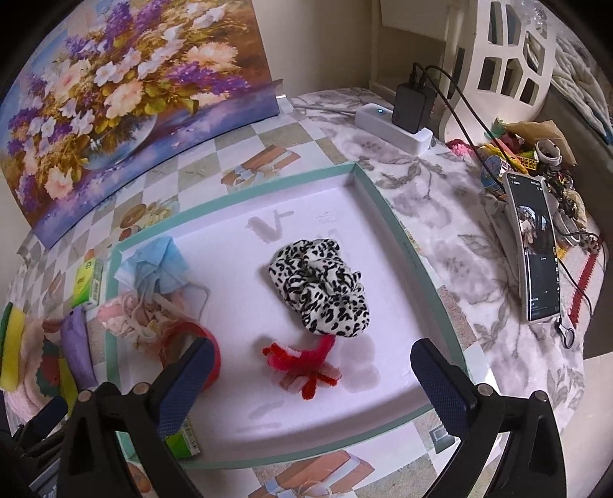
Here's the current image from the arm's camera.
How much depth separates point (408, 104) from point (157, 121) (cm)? 4.0 cm
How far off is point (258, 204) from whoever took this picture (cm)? 23.7 cm
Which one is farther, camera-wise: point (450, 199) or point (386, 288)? Point (450, 199)
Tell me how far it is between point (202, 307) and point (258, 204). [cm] 11.9 cm
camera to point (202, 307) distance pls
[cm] 19.7 cm
